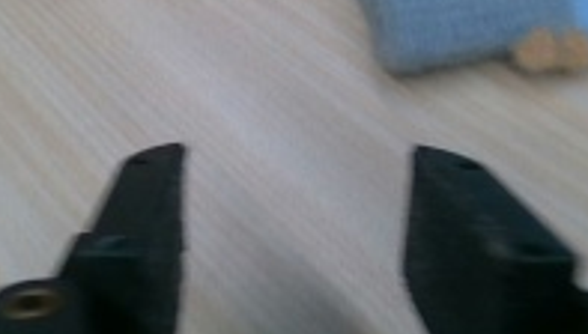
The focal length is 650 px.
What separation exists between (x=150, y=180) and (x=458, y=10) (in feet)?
0.31

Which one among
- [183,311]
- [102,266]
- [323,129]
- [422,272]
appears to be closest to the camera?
[102,266]

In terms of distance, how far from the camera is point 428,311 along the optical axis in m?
0.09

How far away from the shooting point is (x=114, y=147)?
146mm

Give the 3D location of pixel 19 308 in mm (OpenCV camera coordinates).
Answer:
(-28, 15, 64)

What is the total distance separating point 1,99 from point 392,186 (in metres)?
0.09

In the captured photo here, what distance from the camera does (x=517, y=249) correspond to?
0.07 m

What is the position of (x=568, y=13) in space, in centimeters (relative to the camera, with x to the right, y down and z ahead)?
(6.5, -3.7, 15.9)

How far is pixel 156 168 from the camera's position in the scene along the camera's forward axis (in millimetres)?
88

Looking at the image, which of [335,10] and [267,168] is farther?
[335,10]

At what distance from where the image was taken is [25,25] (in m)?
0.16

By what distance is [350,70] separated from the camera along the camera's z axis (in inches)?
6.29

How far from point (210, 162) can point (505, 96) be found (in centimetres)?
7.1

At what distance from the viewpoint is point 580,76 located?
0.531 feet

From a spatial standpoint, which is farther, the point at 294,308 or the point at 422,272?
the point at 294,308

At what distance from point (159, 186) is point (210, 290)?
0.05 m

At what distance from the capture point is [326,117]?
0.15 metres

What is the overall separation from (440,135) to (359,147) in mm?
19

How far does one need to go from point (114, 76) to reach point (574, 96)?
11.0cm

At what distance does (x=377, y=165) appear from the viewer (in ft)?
0.48

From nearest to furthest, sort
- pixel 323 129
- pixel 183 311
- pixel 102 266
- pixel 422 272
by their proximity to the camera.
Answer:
1. pixel 102 266
2. pixel 422 272
3. pixel 183 311
4. pixel 323 129

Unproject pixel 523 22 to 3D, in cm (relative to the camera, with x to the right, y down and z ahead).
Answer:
(5.3, -3.4, 15.5)
